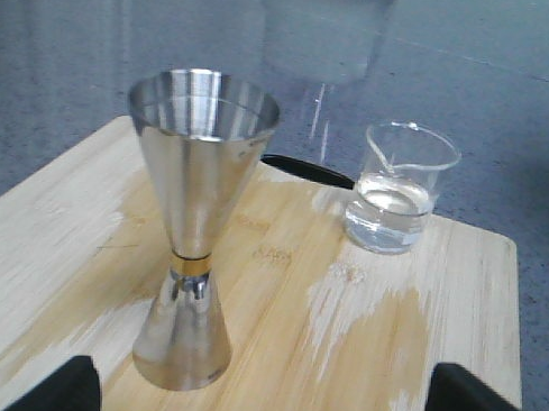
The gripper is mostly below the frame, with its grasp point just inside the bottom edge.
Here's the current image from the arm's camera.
How far are the pincers' tips from the jigger? A rough figure will do. 8cm
